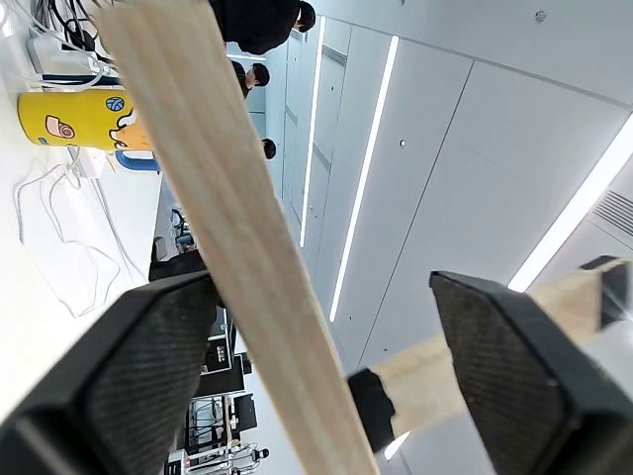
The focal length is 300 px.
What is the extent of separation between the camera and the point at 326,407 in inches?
3.38

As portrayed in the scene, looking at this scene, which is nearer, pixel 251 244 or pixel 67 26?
pixel 251 244

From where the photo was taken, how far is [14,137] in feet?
1.22

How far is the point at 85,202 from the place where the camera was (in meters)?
0.56

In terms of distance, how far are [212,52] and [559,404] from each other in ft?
0.31

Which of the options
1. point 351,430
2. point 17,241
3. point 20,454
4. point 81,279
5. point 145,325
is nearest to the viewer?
point 20,454

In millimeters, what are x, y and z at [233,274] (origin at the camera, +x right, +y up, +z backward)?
(-23, -4, -77)

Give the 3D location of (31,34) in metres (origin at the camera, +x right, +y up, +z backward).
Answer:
(-0.423, 0.326, -0.419)

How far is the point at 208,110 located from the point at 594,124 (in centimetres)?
215.6

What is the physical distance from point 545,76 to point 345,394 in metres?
2.33

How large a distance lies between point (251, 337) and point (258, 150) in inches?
1.91

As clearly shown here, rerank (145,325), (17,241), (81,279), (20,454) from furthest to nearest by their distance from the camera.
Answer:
(81,279) → (17,241) → (145,325) → (20,454)

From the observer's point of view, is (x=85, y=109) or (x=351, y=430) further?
(x=85, y=109)

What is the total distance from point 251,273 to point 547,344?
0.06 m

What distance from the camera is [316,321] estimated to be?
3.21 inches

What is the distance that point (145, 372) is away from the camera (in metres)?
0.06

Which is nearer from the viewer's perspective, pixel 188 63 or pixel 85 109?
pixel 188 63

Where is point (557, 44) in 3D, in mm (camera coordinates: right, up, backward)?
(1286, 1186, -1627)

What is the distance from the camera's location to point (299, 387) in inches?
3.30

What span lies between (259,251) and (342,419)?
0.177ft

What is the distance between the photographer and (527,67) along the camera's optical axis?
5.902ft

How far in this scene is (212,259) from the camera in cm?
7.6

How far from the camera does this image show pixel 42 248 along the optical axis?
40.4 centimetres
